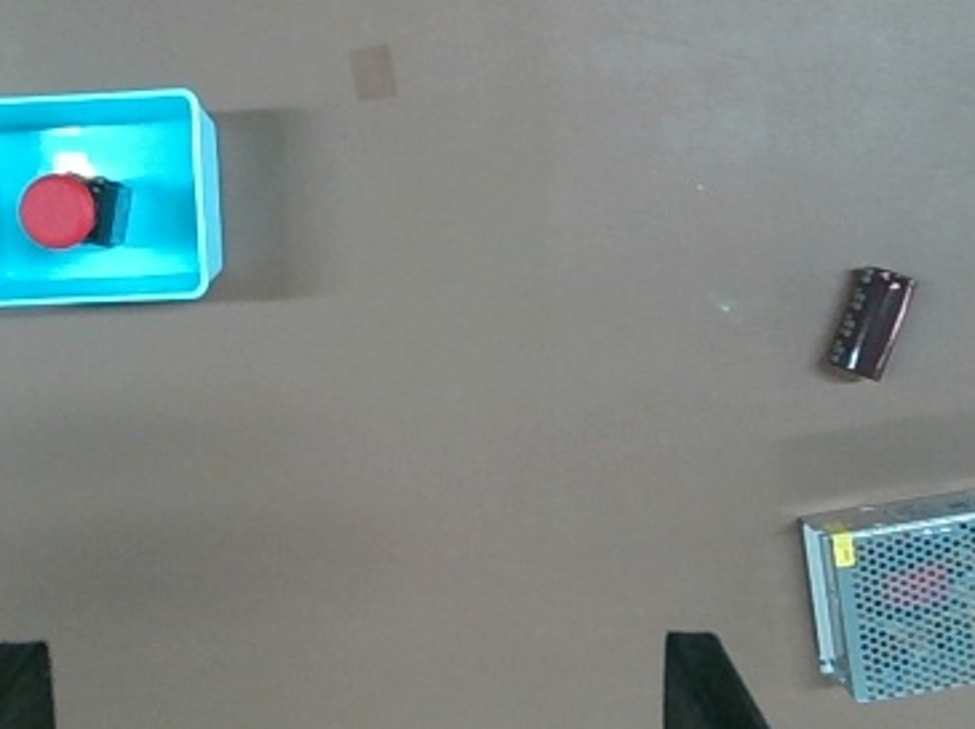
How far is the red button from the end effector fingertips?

0.413 m.

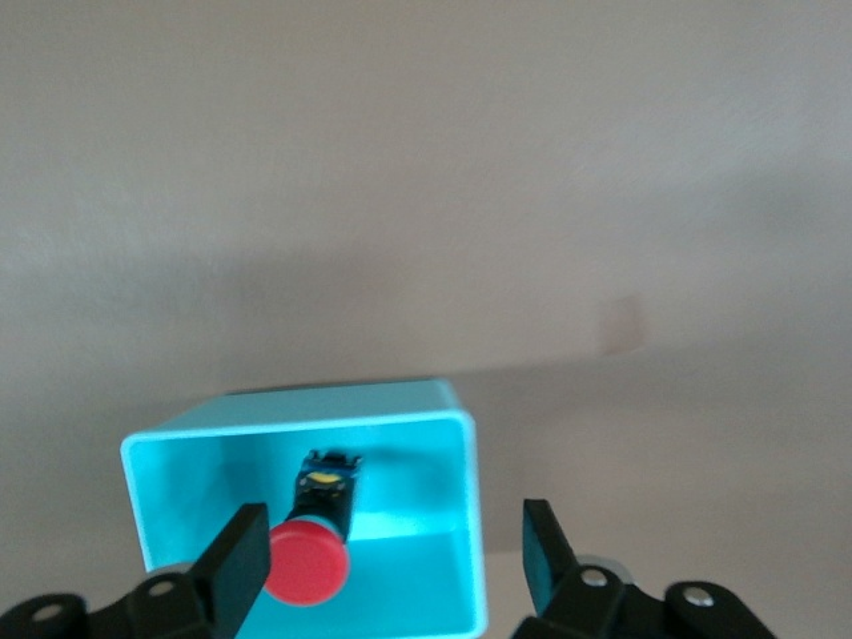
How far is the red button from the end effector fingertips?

0.077 m.

